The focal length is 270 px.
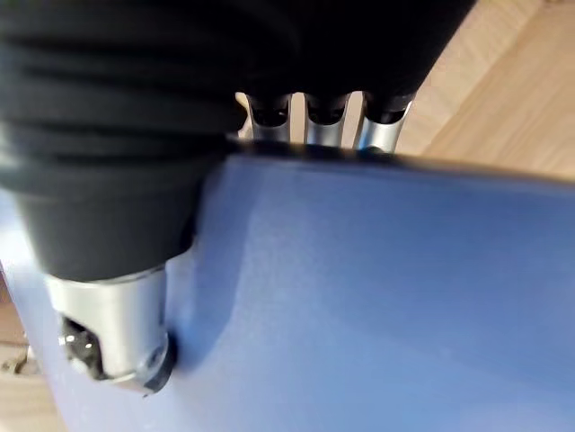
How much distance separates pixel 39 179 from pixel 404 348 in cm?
12.8

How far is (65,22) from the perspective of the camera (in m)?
0.06

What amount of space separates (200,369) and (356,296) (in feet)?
0.21

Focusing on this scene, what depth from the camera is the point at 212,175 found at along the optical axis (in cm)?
5.9

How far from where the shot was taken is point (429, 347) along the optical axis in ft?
0.32

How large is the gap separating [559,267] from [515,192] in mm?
27

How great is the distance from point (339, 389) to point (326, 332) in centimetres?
2.5

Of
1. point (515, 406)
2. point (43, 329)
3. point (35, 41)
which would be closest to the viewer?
point (35, 41)

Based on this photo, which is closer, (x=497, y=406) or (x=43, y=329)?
(x=497, y=406)

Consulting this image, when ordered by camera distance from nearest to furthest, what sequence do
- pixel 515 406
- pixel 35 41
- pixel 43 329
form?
pixel 35 41 < pixel 515 406 < pixel 43 329

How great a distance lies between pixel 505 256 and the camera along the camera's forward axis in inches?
3.31

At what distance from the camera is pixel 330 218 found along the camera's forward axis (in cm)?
9.9

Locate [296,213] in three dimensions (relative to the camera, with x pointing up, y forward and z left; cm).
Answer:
(0.5, 10.0, -0.6)

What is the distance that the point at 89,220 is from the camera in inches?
2.56

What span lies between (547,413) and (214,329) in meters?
0.11

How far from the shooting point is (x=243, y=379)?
124 millimetres

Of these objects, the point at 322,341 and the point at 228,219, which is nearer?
the point at 228,219

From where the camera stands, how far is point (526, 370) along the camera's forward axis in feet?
0.28

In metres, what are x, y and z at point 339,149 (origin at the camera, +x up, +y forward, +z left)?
(0.028, 0.097, -0.021)

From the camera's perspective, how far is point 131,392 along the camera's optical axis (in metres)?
0.10

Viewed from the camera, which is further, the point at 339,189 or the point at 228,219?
the point at 339,189

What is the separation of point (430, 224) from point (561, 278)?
39mm

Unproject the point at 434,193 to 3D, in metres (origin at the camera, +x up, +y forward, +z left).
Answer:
(0.011, 0.087, -0.050)
